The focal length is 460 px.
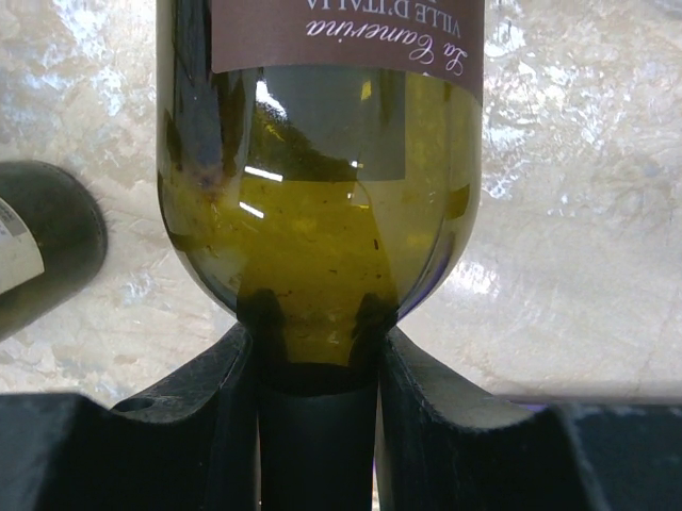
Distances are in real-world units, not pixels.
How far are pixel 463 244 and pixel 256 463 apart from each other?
72 mm

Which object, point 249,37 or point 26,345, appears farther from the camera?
point 26,345

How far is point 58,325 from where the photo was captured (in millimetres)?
257

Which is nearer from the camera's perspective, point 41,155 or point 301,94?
point 301,94

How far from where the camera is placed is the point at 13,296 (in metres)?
0.172

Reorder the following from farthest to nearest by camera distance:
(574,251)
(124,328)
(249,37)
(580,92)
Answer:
(124,328) > (574,251) > (580,92) > (249,37)

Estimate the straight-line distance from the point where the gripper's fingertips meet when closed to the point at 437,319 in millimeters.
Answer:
106

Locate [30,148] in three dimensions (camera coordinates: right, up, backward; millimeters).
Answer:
(-157, 54, -226)

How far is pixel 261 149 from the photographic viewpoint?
89 millimetres

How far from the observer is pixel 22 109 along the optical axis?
0.721ft

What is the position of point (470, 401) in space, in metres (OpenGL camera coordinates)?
(0.021, -0.024, -0.077)

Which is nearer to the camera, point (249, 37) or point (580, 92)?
point (249, 37)

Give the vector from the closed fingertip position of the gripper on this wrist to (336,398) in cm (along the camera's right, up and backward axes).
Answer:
(0.7, -0.5, 4.2)

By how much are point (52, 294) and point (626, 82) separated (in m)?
0.264

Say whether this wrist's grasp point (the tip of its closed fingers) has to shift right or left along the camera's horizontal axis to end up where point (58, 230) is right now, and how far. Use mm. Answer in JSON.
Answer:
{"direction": "left", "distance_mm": 117}

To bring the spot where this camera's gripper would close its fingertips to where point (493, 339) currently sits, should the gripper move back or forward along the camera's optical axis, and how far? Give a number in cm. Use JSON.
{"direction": "forward", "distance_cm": 9.1}

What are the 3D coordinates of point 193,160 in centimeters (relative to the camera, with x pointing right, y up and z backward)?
(-3.1, 2.0, -9.5)

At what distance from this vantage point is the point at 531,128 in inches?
8.11

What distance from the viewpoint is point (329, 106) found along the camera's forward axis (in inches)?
3.50

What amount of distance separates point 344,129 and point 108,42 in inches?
6.90

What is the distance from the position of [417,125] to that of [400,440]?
0.062 meters

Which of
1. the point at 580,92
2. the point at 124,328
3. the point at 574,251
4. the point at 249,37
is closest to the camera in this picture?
the point at 249,37

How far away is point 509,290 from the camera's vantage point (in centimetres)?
23.0

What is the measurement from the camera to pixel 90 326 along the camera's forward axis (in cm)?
25.5

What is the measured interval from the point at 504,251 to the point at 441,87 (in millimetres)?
142

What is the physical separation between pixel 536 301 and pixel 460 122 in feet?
0.506

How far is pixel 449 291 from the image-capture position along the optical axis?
23.2 centimetres
